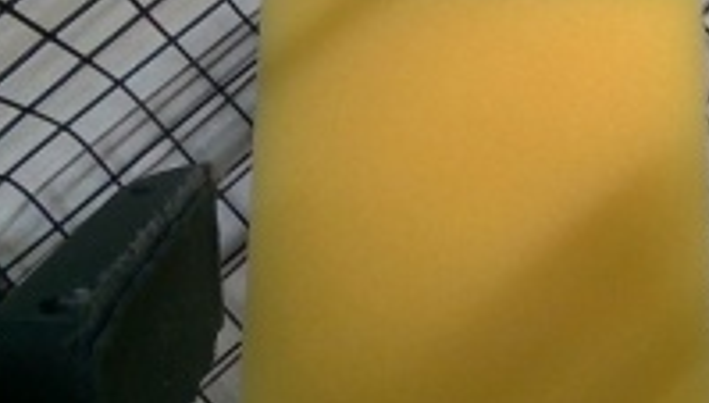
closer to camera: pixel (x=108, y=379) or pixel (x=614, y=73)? pixel (x=108, y=379)
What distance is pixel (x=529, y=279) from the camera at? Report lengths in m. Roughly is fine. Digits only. 0.11
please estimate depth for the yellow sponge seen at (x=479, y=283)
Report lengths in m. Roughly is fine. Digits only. 0.11
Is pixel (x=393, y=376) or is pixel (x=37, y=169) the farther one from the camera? pixel (x=37, y=169)
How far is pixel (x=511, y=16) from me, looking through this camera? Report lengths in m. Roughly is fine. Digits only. 0.11
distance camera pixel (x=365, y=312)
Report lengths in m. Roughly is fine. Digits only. 0.11
